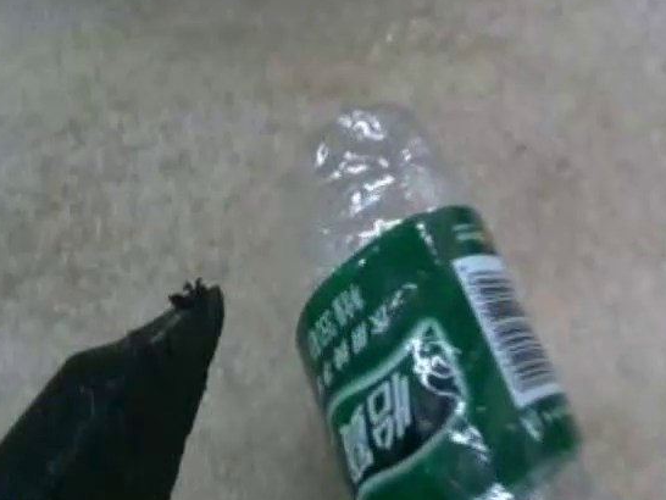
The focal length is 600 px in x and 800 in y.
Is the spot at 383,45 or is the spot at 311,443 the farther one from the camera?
The spot at 383,45
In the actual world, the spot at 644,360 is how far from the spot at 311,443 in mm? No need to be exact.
121 mm
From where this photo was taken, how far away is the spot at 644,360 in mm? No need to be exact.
200 mm
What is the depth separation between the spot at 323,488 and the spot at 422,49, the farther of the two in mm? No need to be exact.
99 mm
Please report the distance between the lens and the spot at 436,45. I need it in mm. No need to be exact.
280 mm
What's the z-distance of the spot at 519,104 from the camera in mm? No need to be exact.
263 mm
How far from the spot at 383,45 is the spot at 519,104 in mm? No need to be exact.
65 mm
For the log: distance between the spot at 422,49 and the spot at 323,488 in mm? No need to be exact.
165 mm
